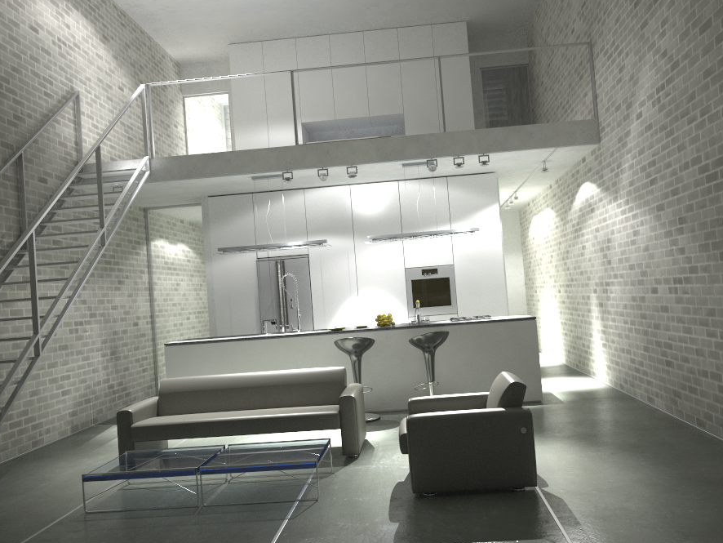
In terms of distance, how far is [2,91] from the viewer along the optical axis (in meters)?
7.61

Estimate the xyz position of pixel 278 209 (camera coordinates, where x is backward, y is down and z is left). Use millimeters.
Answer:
(-10534, -901, 1203)

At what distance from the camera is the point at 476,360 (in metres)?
8.37

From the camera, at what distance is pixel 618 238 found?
825cm

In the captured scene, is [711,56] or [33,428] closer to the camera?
[711,56]

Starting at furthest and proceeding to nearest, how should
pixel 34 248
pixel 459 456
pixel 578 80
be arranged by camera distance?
pixel 578 80 > pixel 34 248 > pixel 459 456

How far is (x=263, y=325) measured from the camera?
10.5 metres

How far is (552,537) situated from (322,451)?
1.96 m

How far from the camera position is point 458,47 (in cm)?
1253

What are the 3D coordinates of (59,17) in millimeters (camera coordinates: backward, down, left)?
(-9010, -3143, 3743)

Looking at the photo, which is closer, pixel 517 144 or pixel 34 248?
pixel 34 248

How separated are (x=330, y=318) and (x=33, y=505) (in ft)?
18.0

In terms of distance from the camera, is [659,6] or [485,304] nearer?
[659,6]

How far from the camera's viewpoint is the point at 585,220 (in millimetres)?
9787

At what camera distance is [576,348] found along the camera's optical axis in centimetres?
1099

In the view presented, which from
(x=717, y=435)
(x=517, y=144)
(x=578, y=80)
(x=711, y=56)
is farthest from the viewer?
(x=578, y=80)

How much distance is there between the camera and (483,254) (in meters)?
10.3

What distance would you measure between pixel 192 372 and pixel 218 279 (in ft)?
7.31

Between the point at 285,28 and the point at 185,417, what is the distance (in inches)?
317

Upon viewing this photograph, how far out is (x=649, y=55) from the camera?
6.75 meters

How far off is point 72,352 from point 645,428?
642 centimetres

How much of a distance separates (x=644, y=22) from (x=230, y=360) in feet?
18.8

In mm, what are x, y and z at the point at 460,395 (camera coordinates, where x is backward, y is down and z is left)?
(-5600, 962, -769)
